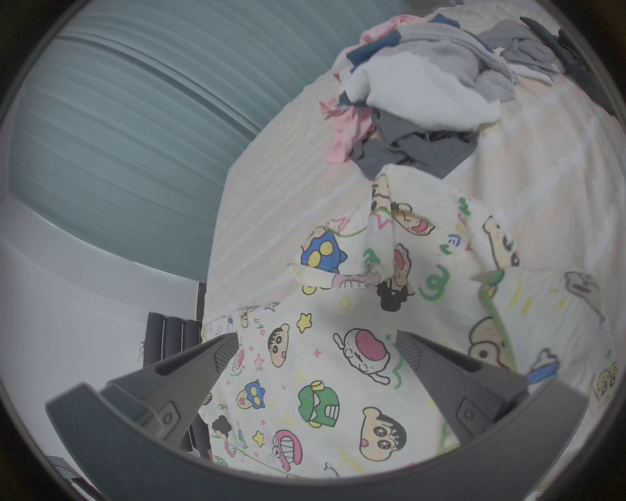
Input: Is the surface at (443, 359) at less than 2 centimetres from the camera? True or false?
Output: false
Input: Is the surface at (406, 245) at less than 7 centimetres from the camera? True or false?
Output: false
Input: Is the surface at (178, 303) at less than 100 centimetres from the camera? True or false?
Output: false
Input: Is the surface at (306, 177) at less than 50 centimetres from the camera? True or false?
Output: true
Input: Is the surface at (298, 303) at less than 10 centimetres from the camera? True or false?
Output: false
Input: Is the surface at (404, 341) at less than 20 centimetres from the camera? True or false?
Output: true
